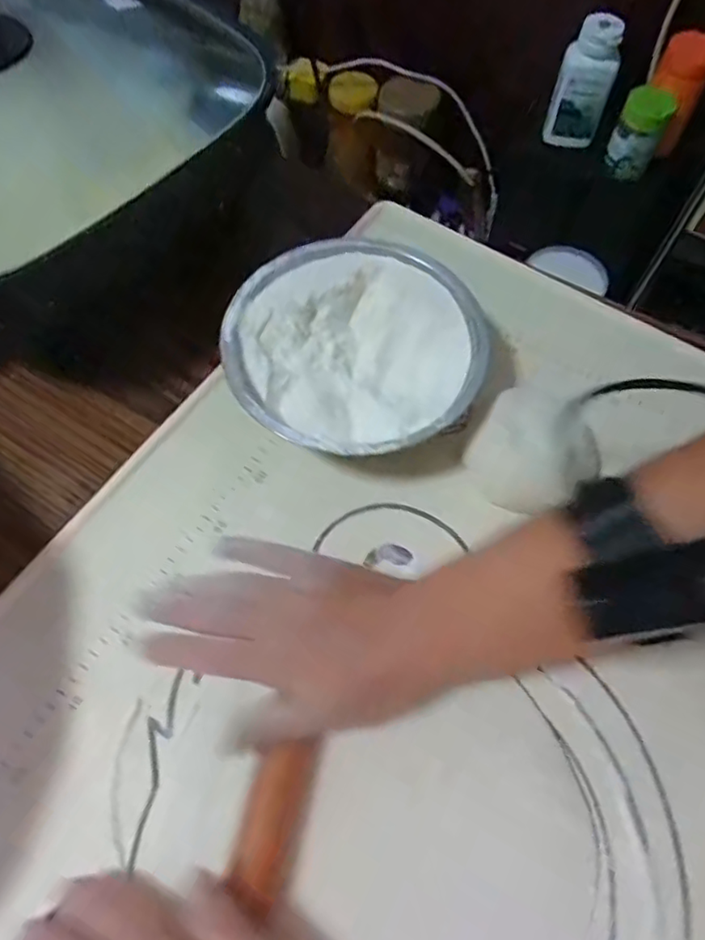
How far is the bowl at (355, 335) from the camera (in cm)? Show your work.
Opposite edges: (218, 344), (491, 344)
Physical size ≈ 18.8 cm
Size in pixels = 491 − 218 = 273 px
Focal length ≈ 610 px
Depth = focal length × physical size / size in pixels = 610 × 18.8 / 273 = 42.0 cm
